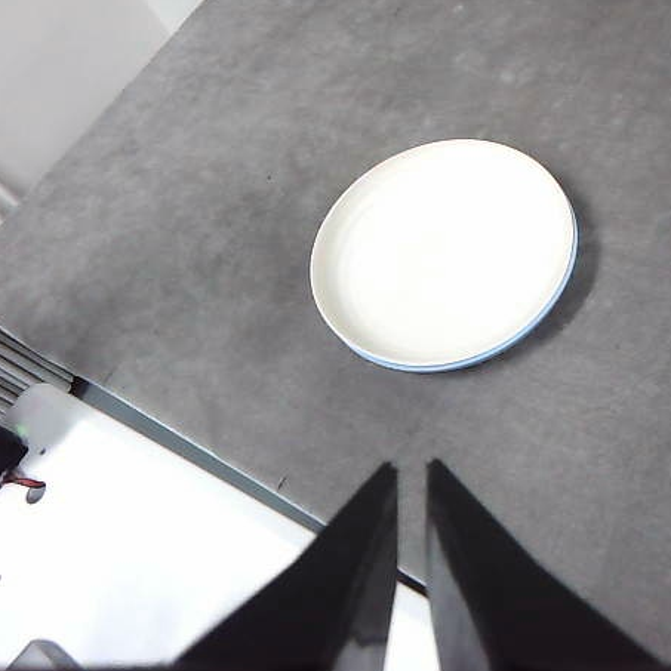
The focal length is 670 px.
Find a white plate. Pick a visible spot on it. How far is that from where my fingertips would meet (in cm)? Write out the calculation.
Where the fingertips would meet: pixel (414, 483), depth ≈ 12.3 cm
White plate: pixel (445, 252), depth ≈ 52.1 cm
Forward = object depth - fingertip depth = 52.1 - 12.3 = 39.8 cm
Right of the fingertips ≈ 2.7 cm
Down from the fingertips ≈ -8.5 cm
Total distance = sqrt(forward^2 + right^2 + down^2) = sqrt(39.8^2 + 2.7^2 + (-8.5)^2) = 40.8 cm
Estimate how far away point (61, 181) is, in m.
0.795
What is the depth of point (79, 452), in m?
0.556
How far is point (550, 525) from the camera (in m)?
0.397
